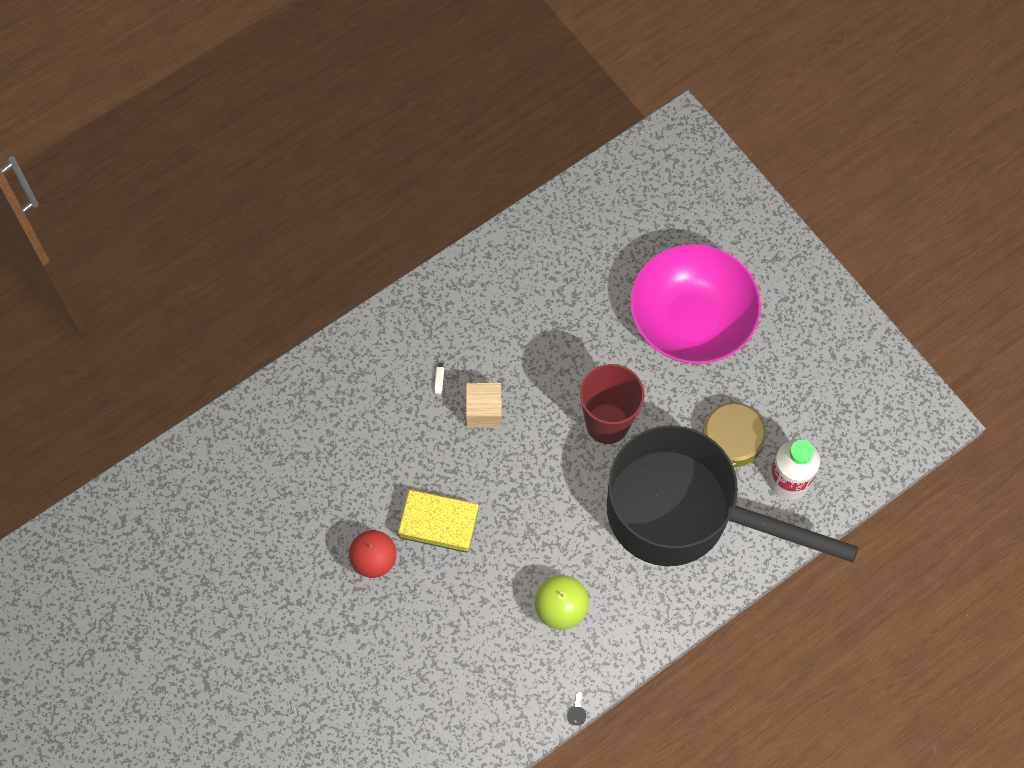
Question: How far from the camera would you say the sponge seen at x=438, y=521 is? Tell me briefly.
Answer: Looks like 8.1 feet.

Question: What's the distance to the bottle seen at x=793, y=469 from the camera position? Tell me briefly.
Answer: Depth: 8.0 feet.

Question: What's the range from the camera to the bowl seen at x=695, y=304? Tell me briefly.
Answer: Looks like 8.6 feet.

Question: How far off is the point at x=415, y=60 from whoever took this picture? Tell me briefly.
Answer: I'd estimate 12.1 feet.

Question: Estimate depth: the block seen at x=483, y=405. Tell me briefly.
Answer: 8.3 feet.

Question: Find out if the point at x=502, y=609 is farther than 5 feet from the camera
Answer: yes

